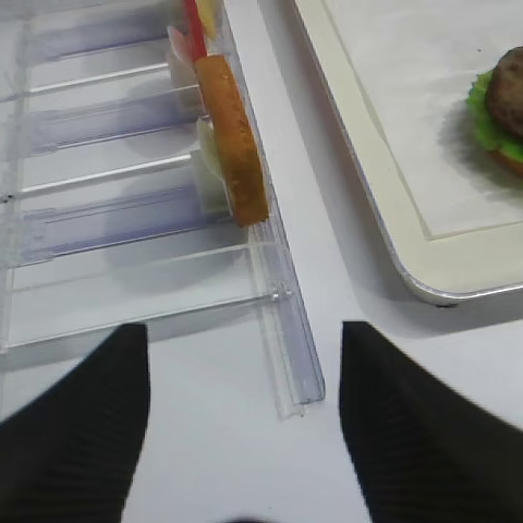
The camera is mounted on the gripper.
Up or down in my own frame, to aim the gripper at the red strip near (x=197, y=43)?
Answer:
up
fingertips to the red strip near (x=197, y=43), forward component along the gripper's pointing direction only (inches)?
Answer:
11.9
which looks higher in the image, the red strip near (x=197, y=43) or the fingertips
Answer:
the red strip near (x=197, y=43)
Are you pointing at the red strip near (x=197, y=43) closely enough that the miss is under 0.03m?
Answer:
no
